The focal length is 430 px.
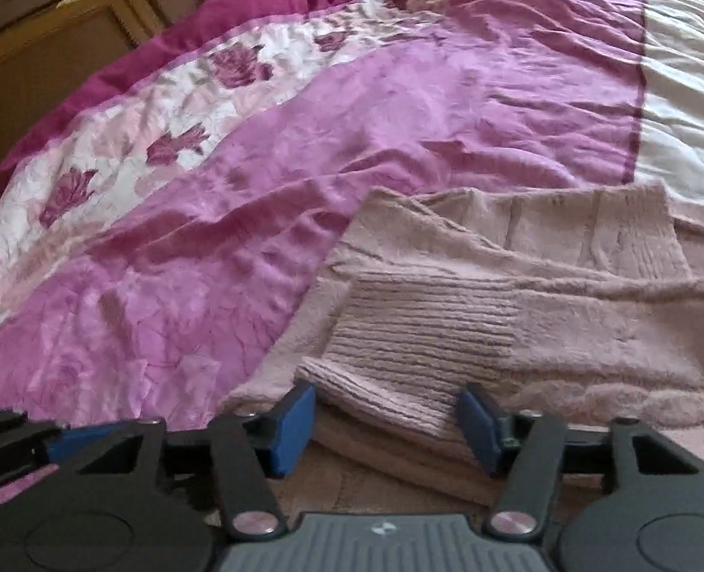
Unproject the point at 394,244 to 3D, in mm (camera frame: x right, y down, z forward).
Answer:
(24, -24, 246)

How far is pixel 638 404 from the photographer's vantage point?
5.20 inches

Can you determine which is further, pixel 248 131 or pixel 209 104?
pixel 209 104

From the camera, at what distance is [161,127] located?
1.779ft

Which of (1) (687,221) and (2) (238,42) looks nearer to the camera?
(1) (687,221)

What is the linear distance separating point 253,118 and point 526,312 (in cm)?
43.3

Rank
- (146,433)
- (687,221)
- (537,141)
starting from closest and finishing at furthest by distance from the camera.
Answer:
(146,433) < (687,221) < (537,141)

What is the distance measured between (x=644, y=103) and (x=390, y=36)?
19.44 inches

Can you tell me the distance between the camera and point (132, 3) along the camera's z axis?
832 millimetres

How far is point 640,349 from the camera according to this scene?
14.6 cm

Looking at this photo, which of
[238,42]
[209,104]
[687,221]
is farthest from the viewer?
[238,42]

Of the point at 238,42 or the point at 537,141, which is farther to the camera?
the point at 238,42

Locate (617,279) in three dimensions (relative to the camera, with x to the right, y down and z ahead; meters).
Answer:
(0.122, -0.003, 0.174)

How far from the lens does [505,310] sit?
17.7cm

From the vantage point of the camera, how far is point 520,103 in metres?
0.38

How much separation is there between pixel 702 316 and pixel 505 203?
14.4cm

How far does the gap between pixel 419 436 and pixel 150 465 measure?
0.10m

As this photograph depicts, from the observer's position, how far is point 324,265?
24.7 centimetres

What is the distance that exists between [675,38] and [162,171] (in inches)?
28.67

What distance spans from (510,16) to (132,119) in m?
0.63

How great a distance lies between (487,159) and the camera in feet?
1.02

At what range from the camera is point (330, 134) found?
0.42 m

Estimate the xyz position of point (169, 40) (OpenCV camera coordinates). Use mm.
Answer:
(-332, -433, 634)
